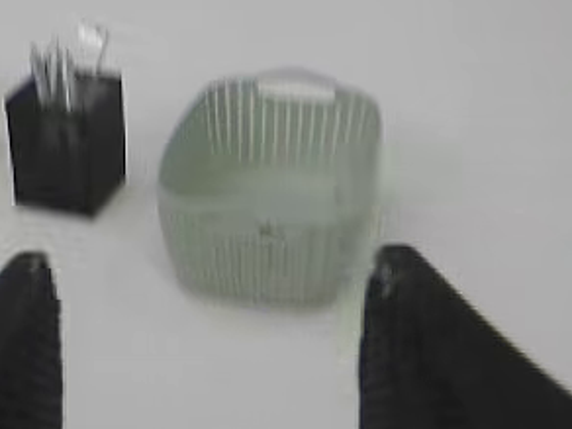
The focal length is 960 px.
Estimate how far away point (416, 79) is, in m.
1.018
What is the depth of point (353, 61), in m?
1.057
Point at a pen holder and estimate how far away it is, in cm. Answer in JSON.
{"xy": [65, 151], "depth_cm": 76.1}
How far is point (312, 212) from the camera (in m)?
0.802
